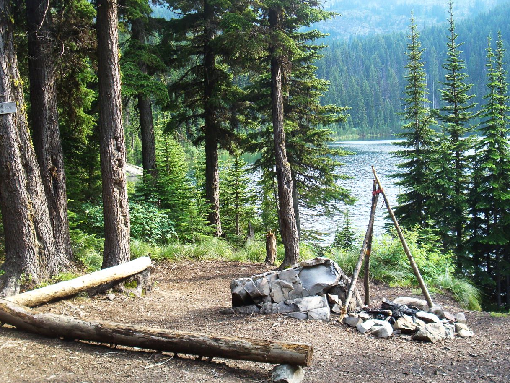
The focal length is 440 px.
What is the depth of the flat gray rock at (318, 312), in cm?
652.1
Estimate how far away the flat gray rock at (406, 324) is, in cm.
625.0
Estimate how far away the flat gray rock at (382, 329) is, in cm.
610.9
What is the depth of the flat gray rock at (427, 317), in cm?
657.0
